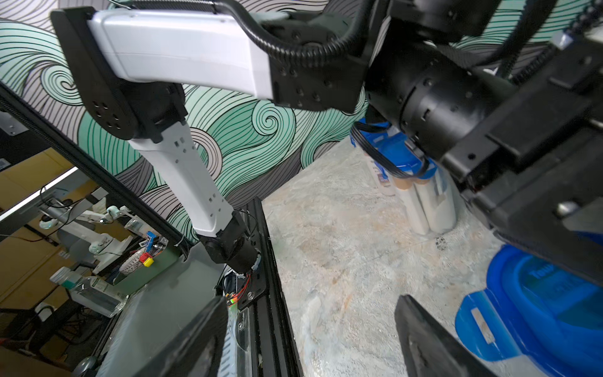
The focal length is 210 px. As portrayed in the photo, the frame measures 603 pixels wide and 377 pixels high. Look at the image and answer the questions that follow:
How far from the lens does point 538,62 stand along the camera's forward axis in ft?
0.31

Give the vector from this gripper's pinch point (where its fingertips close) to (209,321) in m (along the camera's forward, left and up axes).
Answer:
(-0.011, 0.039, 0.000)

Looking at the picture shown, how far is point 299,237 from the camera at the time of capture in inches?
19.53

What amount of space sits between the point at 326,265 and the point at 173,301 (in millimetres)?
452

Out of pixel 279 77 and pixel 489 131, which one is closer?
pixel 489 131

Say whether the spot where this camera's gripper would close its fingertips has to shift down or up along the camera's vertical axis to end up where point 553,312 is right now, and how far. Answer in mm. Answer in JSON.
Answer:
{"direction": "down", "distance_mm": 59}

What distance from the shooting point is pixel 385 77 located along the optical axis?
0.16 m

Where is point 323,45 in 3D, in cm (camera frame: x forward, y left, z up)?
(14.4, -1.1, 8.9)

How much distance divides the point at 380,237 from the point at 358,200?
4.53 inches

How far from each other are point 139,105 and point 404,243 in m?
0.41

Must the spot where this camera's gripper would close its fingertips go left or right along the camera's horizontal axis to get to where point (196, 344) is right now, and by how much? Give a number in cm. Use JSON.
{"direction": "left", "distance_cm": 4.0}

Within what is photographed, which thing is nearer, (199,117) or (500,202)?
(500,202)

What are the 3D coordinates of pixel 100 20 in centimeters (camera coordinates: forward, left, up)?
(19.5, 19.1, 14.2)

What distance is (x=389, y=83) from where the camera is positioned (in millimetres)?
160

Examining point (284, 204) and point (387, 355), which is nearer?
point (387, 355)

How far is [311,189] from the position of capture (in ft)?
2.04

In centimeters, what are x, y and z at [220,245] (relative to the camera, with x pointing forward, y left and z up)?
(41.1, 16.7, -10.7)

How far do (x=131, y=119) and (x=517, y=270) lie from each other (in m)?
0.46

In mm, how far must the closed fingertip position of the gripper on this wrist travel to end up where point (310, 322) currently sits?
284

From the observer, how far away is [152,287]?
0.67 meters

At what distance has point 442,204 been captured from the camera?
0.976 feet

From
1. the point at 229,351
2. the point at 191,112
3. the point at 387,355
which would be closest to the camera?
the point at 387,355

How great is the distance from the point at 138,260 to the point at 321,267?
0.66 meters

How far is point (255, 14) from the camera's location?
0.539 feet

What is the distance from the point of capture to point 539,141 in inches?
3.39

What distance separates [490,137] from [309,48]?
117mm

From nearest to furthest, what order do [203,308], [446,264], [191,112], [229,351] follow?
[203,308]
[446,264]
[229,351]
[191,112]
